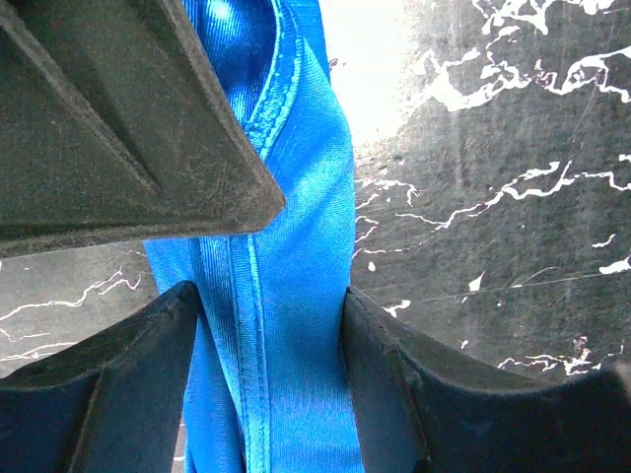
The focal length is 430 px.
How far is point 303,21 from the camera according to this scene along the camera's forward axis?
12.6 centimetres

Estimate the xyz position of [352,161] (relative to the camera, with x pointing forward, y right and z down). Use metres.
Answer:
(0.136, 0.011, -0.024)

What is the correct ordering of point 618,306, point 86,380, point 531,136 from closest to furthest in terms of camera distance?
point 86,380
point 531,136
point 618,306

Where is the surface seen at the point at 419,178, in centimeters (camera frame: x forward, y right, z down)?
(15.7, 3.7, -2.1)

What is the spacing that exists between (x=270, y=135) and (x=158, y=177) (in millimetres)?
39

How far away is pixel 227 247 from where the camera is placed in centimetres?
11.6

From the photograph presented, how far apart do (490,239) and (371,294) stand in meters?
0.050

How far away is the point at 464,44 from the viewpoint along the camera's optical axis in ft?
0.488

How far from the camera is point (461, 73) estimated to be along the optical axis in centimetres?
15.1

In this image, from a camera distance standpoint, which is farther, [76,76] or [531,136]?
[531,136]

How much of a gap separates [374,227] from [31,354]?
135mm

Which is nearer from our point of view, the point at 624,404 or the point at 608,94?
the point at 624,404

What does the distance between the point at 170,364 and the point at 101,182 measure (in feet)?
0.170

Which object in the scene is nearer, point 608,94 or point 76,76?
point 76,76

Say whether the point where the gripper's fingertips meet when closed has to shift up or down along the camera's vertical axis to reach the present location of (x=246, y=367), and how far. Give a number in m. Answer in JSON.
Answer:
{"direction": "down", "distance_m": 0.019}

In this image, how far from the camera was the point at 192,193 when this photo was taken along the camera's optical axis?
9.4 centimetres

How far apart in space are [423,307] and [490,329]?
31mm

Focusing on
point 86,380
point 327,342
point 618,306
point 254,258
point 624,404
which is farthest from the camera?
point 618,306

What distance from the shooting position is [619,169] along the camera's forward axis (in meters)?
0.171

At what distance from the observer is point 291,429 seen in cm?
13.5

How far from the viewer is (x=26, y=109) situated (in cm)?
6.6

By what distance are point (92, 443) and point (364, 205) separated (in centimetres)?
11.6

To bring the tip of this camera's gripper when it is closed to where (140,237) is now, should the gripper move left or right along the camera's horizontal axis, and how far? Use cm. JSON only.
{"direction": "left", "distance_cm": 2.0}

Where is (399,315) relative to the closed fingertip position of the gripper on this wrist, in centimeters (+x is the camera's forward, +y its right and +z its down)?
(2.2, 5.0, 1.2)

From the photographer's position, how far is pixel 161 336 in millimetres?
99

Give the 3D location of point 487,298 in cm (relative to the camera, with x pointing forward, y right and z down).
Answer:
(17.5, 6.7, 2.4)

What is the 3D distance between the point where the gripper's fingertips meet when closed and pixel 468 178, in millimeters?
84
